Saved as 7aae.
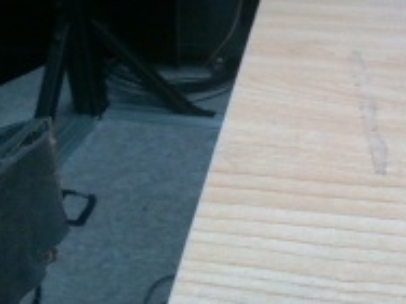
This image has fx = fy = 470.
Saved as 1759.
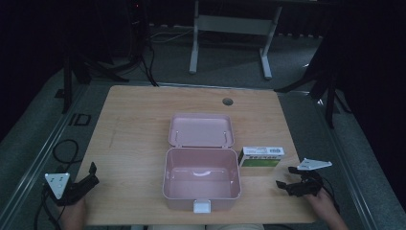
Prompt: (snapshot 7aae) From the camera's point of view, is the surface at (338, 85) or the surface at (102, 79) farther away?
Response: the surface at (102, 79)

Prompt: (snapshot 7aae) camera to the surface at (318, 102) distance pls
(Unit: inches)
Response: 10.5 in

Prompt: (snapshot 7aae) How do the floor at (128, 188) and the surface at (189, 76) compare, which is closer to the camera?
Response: the floor at (128, 188)

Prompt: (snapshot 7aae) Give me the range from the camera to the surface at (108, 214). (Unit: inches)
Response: 40.4 in

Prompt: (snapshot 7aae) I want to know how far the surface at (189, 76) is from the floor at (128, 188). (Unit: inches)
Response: 18.8 in

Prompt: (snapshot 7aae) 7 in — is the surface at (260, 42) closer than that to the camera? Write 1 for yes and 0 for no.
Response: 0

